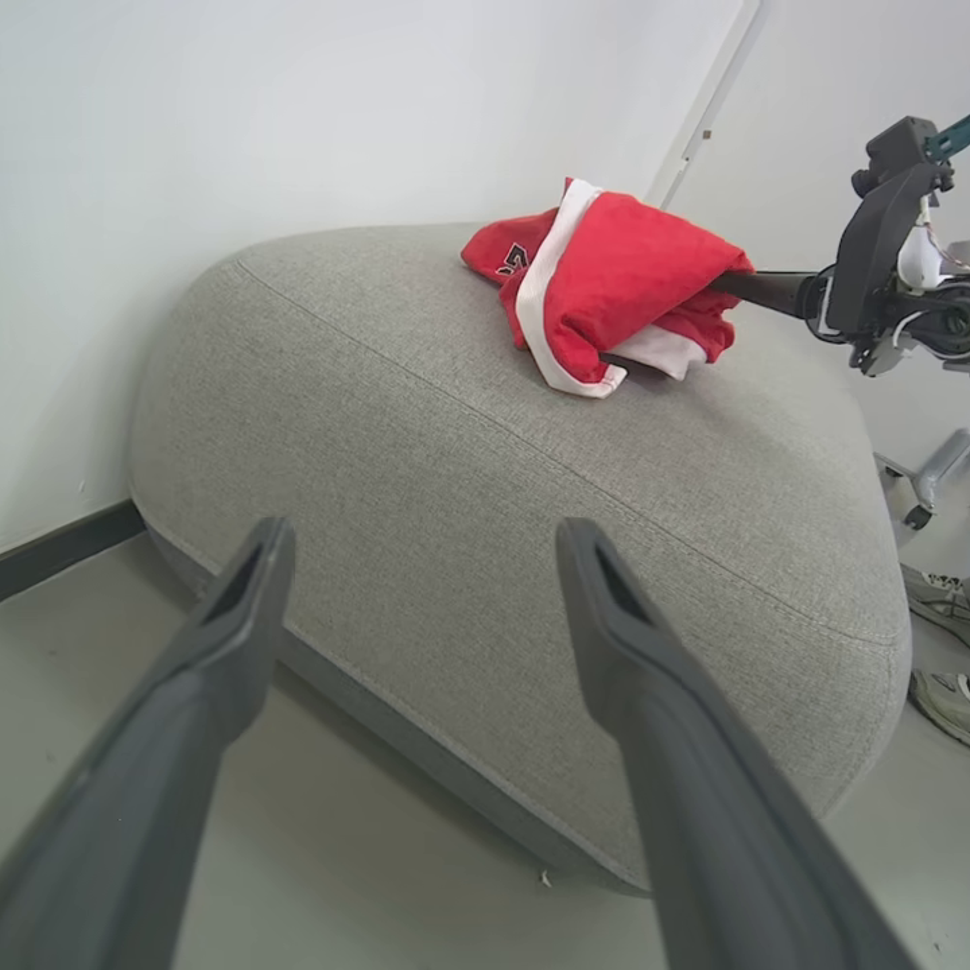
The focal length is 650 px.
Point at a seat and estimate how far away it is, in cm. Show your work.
Location: (435, 473)
Edges: (212, 267), (882, 752)
Size in pixels = √((882 - 212)² + (752 - 267)²) = 827 px
Real size ≈ 52.8 cm
Depth = focal length · real size / size in pixels = 650 · 52.8 / 827 = 41.5 cm
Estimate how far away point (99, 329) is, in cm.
47.1
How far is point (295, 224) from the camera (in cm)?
58.5
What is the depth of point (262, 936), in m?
0.422
